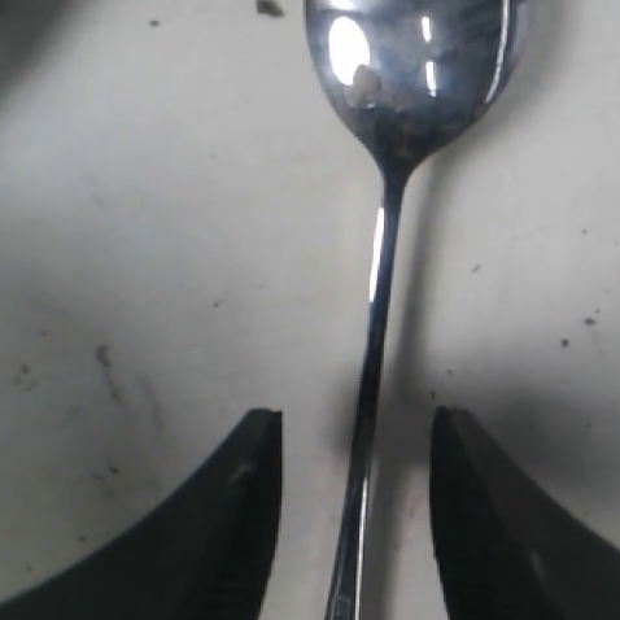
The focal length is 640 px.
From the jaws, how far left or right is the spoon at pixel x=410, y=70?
Right: 0.9 centimetres
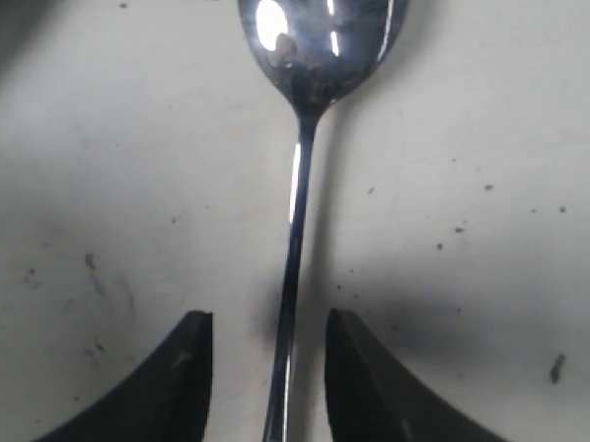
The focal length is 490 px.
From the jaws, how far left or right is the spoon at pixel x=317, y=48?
Right: 1.0 centimetres
